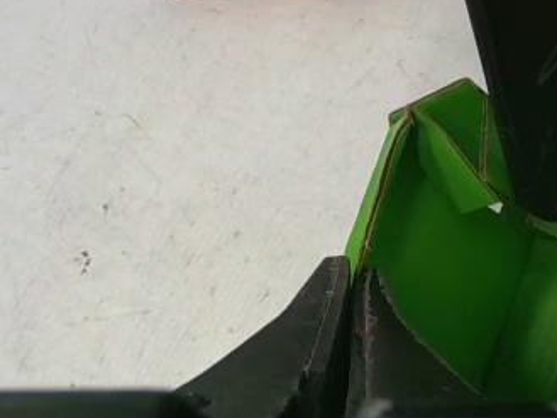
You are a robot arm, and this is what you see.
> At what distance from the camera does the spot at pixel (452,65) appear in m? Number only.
0.252
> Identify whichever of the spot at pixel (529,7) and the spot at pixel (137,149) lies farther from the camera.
spot at pixel (137,149)
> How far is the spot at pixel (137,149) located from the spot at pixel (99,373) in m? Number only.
0.104
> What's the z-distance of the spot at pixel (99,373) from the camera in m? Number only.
0.289
